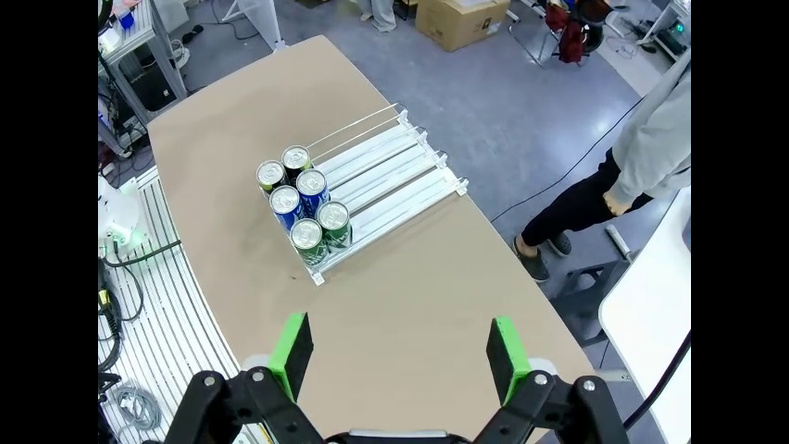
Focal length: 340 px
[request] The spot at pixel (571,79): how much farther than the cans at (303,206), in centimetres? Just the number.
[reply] 161.6
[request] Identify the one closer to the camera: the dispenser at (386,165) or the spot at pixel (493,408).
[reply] spot at pixel (493,408)
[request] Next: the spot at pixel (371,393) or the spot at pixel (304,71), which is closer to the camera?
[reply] spot at pixel (371,393)
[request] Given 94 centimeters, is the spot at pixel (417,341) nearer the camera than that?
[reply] Yes
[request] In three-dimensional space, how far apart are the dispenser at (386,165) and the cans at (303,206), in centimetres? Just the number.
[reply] 23.3
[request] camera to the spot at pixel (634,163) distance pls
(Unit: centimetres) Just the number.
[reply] 69.9
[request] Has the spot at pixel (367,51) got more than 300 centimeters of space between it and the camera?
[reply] No
